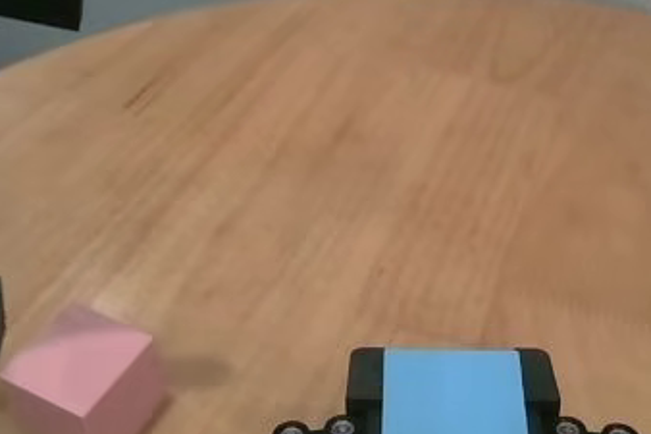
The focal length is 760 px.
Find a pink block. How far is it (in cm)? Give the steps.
Pixel: (83, 386)
Opposite edges: (39, 339), (142, 430)
Apparent span = √((142 - 39)² + (430 - 339)²) = 137 px
Physical span ≈ 4.0 cm
Distance = focal length · physical span / apparent span = 760 · 4.0 / 137 = 22.2 cm
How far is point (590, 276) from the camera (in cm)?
28.7
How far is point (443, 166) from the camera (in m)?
0.336
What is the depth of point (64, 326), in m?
0.223
